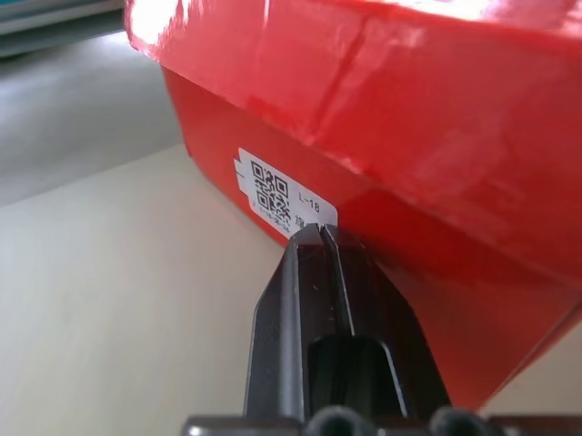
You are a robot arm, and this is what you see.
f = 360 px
Ranking the spot at (273, 222) and the spot at (394, 306) by distance from the camera, which comes out farther?
spot at (273, 222)

What is the Euclidean distance between the spot at (273, 222) and the white code label located at (273, 193)? Give it in centimeters. Digits only.
1.5

What's the distance to the white code label located at (273, 193) from the camera position? Give it in centimeters. Digits only.
11.6

what is distance of the spot at (362, 250) to the camera
Give it in centimeters. Digits only.
7.5

